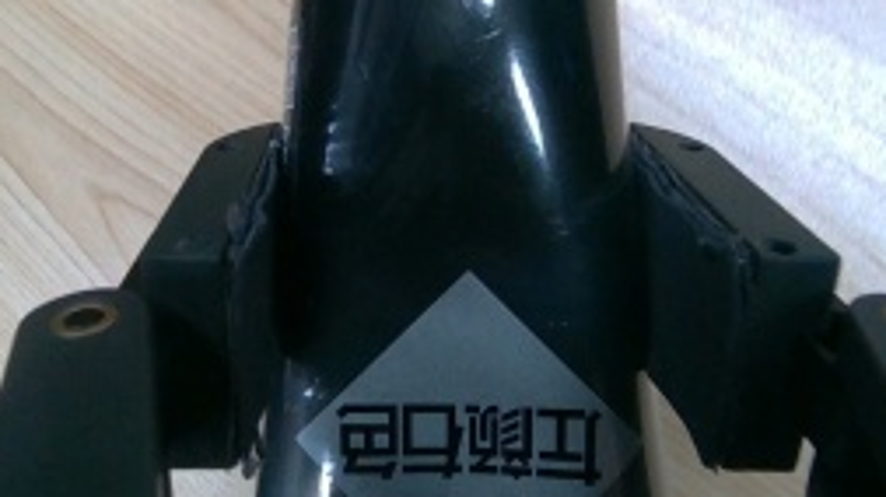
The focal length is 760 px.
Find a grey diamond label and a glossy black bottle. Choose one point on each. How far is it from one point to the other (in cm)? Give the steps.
Grey diamond label: at (467, 442), depth ≈ 7.6 cm
Glossy black bottle: at (453, 190), depth ≈ 8.2 cm
Offset in the image plane ≈ 2.5 cm
Depth offset = 8.2 - 7.6 = 0.6 cm
Distance = √(offset in the image plane² + depth offset²) = √(2.5² + 0.6²) = 2.6 cm
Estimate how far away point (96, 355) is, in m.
0.062
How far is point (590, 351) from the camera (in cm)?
7.9
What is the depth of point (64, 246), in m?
0.193
